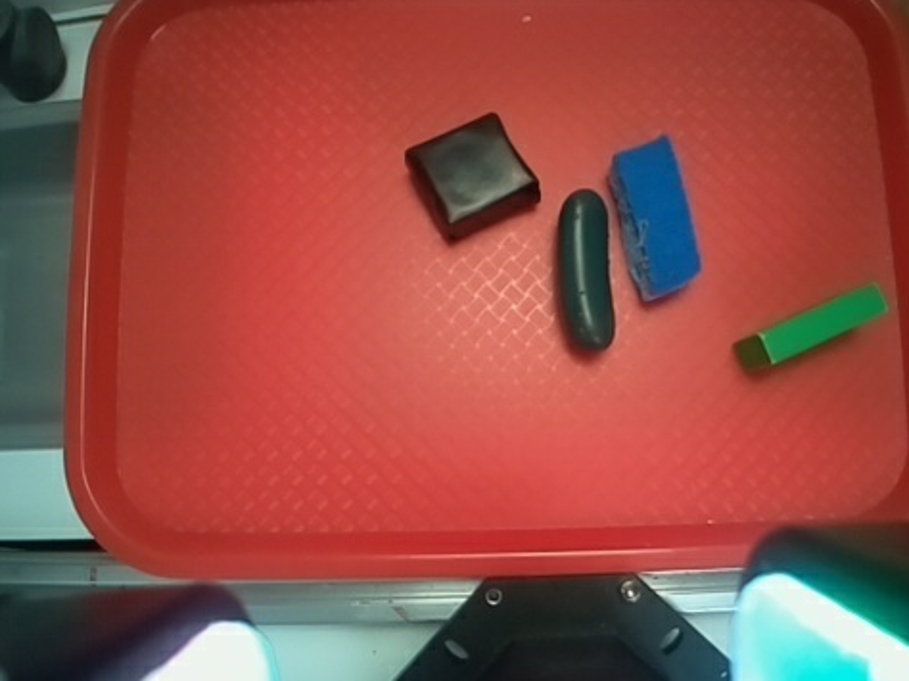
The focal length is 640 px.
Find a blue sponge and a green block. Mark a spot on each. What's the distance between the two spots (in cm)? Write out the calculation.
Blue sponge: at (656, 219), depth ≈ 28.6 cm
Green block: at (810, 330), depth ≈ 27.7 cm
Gap in the image plane ≈ 8.4 cm
Depth gap = 28.6 − 27.7 = 0.9 cm
Distance = √(gap in the image plane² + depth gap²) = √(8.4² + 0.9²) = 8.4 cm
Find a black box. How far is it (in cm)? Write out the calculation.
Location: (470, 171)
Opposite edges: (423, 200), (516, 154)
Size in pixels = √((516 − 423)² + (200 − 154)²) = 104 px
True size ≈ 4.8 cm
Distance = focal length × true size / size in pixels = 640 × 4.8 / 104 = 29.5 cm
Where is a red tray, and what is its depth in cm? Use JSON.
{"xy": [275, 428], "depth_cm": 29.2}
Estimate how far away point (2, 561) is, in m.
0.288
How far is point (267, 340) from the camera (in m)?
0.295
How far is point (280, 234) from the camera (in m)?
0.300
